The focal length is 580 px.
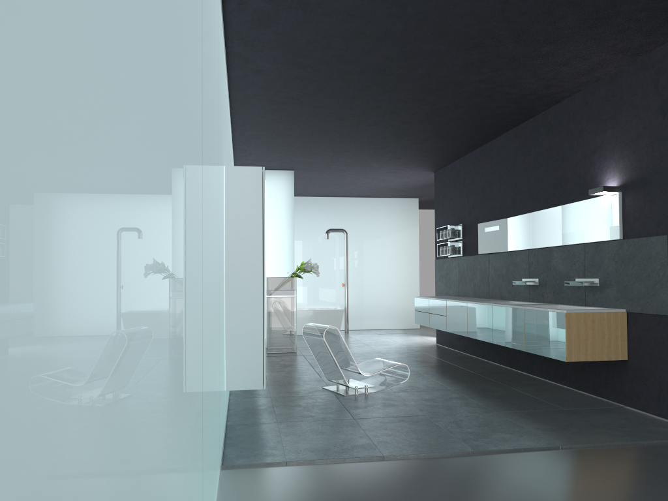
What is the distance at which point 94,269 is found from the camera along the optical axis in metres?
0.69

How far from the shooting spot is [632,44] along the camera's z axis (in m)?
5.84

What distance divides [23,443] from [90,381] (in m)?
0.21

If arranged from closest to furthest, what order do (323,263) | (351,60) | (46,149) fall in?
(46,149)
(351,60)
(323,263)

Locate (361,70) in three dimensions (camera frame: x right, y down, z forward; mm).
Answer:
(311, -2165, 6489)

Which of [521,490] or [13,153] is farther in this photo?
[521,490]

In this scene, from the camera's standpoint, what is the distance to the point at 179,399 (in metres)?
1.61

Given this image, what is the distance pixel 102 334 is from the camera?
73cm

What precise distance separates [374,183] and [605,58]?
824cm

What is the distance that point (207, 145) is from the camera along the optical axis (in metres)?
2.96

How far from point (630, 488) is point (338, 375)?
3792 mm

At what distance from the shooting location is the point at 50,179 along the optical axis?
533 mm

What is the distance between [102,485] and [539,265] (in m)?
8.19

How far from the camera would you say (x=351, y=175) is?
1311 centimetres

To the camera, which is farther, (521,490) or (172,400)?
(521,490)

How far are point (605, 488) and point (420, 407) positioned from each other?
265cm

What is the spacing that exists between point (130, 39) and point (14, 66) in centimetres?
51

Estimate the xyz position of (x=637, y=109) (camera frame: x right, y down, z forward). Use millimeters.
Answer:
(3268, -1652, 6238)

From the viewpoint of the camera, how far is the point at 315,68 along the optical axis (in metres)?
6.42

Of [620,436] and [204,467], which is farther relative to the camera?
[620,436]

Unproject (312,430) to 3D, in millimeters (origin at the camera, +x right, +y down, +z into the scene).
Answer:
(-202, 1599, 5511)

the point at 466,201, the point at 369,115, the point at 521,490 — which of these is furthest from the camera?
the point at 466,201

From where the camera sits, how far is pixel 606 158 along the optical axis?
6765 millimetres
